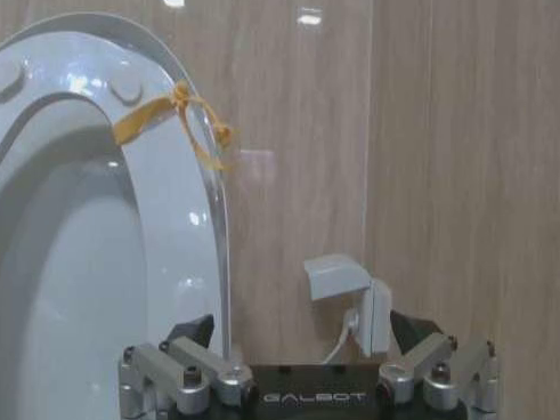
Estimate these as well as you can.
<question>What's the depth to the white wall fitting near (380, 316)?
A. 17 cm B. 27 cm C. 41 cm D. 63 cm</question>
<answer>D</answer>
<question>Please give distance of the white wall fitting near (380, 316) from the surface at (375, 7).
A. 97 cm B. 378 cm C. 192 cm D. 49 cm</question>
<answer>D</answer>
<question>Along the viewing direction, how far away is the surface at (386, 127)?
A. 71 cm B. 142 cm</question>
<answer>A</answer>
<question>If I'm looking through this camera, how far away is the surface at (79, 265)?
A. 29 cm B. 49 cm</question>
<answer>B</answer>
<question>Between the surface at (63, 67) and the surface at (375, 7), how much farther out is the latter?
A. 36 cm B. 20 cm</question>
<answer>A</answer>
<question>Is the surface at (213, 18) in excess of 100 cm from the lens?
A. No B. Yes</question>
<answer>A</answer>
